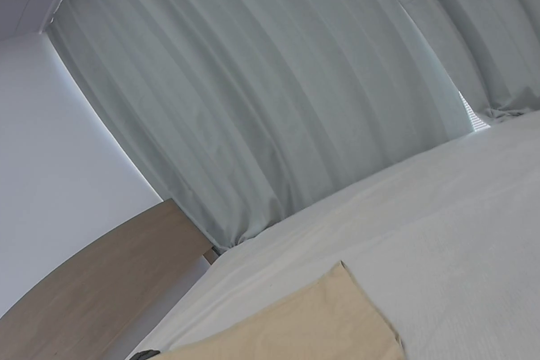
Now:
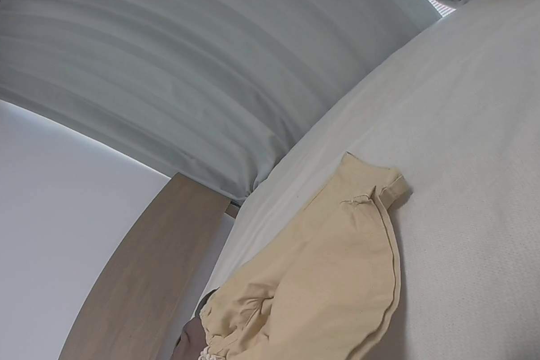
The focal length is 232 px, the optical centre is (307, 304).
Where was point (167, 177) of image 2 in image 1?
[159, 198]
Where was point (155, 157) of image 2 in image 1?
[155, 174]
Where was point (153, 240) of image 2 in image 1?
[117, 259]
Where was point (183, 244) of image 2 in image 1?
[146, 274]
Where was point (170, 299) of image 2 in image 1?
[110, 329]
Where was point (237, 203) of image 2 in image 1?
[218, 250]
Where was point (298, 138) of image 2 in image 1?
[297, 210]
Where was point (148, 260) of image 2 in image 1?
[104, 278]
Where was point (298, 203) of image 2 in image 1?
[268, 294]
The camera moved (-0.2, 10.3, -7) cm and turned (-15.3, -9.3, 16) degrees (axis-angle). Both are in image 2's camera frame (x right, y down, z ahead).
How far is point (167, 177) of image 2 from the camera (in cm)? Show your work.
Match in image 1: (159, 198)
Lens distortion: too large to triangulate
Depth by eye ≈ 121.4 cm
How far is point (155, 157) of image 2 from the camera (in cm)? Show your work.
Match in image 1: (155, 174)
Lens distortion: too large to triangulate
Depth by eye ≈ 107.4 cm
